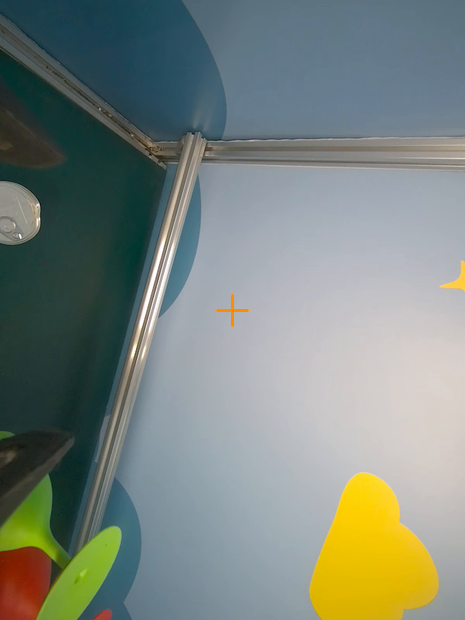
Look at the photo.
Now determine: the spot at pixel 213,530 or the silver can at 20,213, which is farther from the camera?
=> The spot at pixel 213,530.
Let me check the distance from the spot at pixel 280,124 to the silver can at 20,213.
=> 38.4 cm.
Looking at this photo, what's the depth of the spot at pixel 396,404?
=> 41.3 cm.
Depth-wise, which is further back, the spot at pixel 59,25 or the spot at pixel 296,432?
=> The spot at pixel 296,432.
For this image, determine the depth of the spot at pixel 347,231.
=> 43.6 cm.
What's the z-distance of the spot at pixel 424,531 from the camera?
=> 40.3 cm.
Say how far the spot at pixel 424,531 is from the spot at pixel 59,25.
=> 80.2 cm.
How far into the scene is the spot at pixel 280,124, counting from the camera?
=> 41.4 cm.
